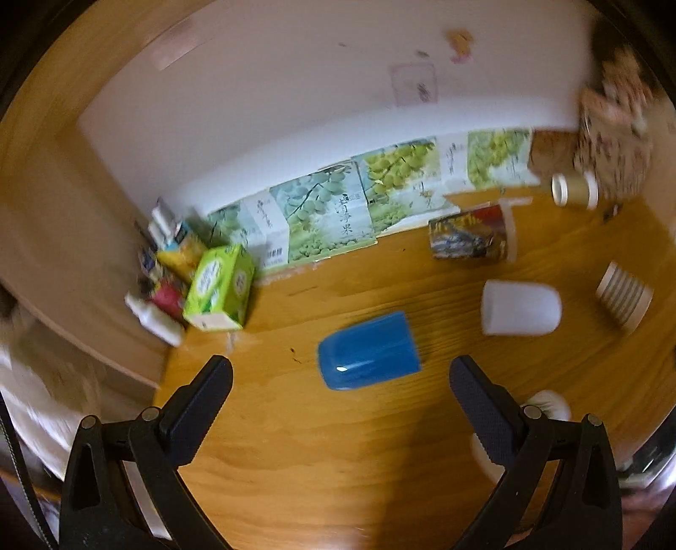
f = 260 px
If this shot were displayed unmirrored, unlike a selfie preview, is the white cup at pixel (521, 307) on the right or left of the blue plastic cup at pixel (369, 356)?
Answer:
right
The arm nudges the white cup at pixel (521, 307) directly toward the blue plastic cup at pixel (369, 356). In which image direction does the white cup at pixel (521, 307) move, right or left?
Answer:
left
